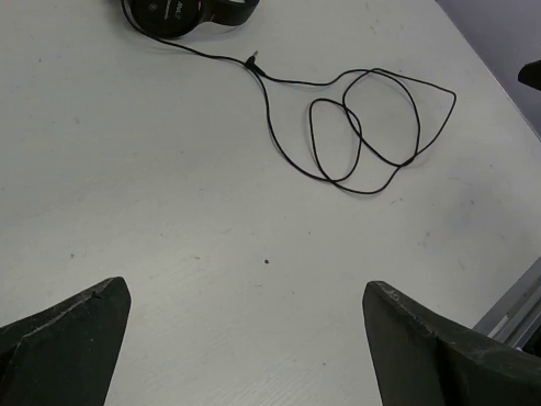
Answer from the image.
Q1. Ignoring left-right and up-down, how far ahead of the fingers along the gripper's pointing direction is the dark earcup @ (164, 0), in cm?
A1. 32.3 centimeters or so.

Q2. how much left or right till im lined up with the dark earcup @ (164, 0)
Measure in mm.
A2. 82 millimeters left to line up with the dark earcup @ (164, 0).

